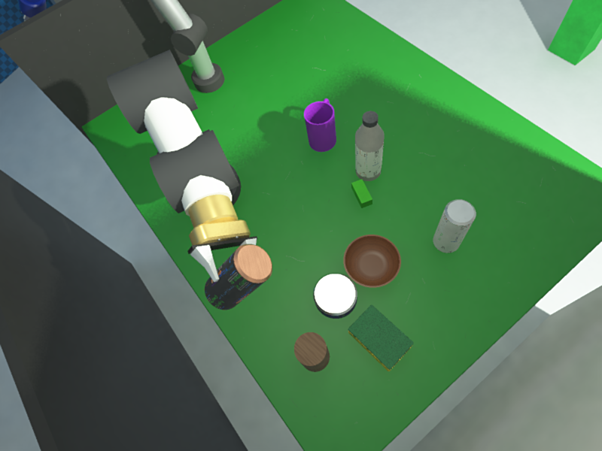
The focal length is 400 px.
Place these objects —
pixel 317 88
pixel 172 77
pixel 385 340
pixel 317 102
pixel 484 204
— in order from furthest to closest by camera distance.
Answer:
pixel 317 88, pixel 317 102, pixel 484 204, pixel 385 340, pixel 172 77

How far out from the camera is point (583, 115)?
1.733m

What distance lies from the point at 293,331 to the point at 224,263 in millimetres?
242

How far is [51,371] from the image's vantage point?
2.126 feet

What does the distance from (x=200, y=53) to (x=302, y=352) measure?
2.532ft

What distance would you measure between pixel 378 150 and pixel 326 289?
0.301 m

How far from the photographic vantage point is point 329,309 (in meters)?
0.765

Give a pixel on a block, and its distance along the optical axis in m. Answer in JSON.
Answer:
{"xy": [361, 193], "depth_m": 0.882}

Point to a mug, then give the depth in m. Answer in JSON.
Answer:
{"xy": [321, 132], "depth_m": 0.908}

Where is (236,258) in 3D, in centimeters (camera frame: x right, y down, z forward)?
(-9.5, 5.0, 59.8)

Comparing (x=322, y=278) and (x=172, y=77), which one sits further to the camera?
(x=322, y=278)

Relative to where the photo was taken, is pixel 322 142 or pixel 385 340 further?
pixel 322 142

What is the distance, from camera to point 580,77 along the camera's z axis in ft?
5.987

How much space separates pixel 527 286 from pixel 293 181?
1.740 ft

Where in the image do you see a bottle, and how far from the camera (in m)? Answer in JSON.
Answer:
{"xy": [369, 147], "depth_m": 0.809}

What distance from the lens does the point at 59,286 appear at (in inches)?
35.48

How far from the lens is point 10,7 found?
2209 mm

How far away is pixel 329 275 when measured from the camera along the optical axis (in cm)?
79.5

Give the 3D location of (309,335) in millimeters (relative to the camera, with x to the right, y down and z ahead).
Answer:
(15, 191, 698)

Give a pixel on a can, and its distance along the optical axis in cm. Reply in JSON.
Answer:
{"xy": [335, 295], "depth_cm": 77.5}

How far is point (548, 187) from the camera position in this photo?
0.857 meters
